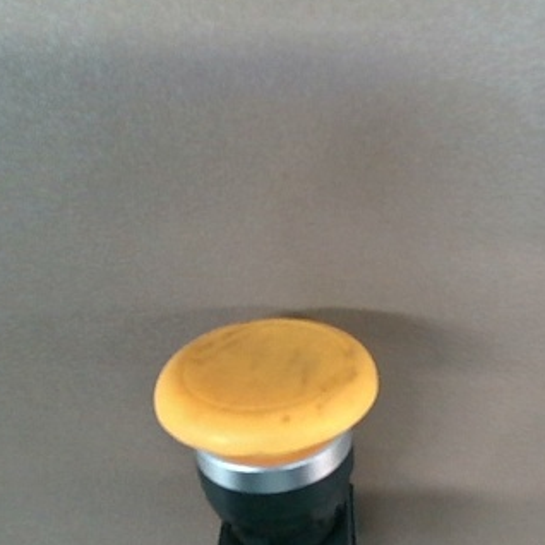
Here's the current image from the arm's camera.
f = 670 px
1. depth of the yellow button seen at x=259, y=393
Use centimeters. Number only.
11.4
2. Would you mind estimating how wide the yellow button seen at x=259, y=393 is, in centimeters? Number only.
3.9
